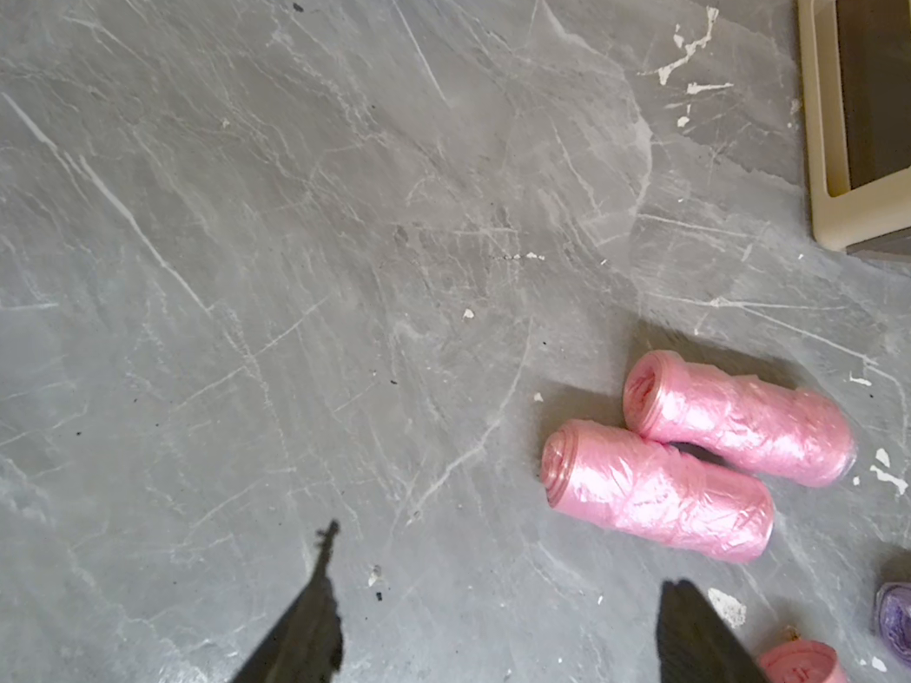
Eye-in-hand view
Q: Please estimate the real-world length of the pink roll @ (x=622, y=482), taking its longest visible dimension. Measure in centimetres. Answer in JSON.
A: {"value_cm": 10.4}
Q: I want to know how far the pink roll @ (x=622, y=482) is from the camera. Measure in centimetres. Answer in JSON.
A: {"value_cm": 24.5}
